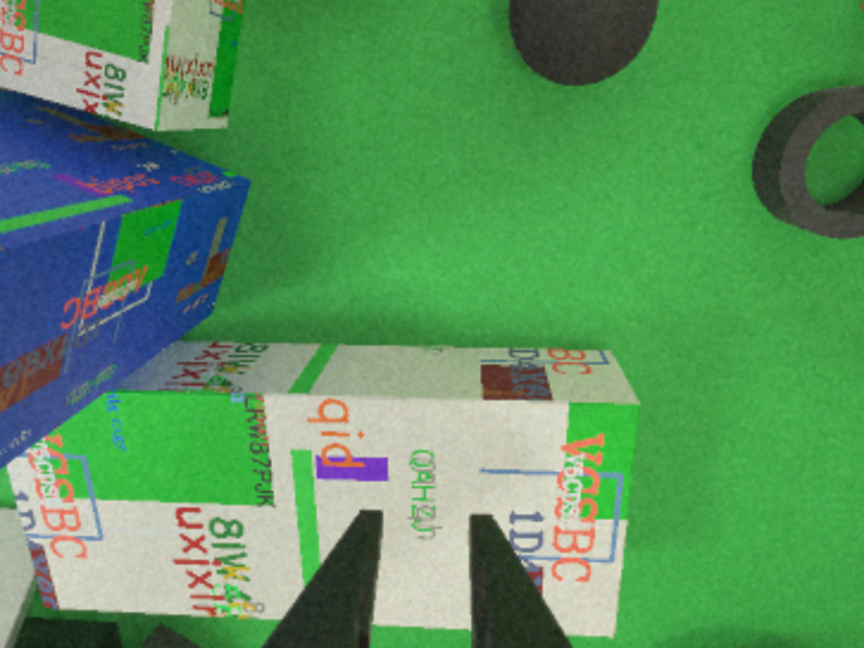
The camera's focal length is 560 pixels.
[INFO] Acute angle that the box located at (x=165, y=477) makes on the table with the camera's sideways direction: 1°
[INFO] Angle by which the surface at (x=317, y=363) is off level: 90°
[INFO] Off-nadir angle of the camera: 21°
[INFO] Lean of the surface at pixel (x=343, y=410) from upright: 89°
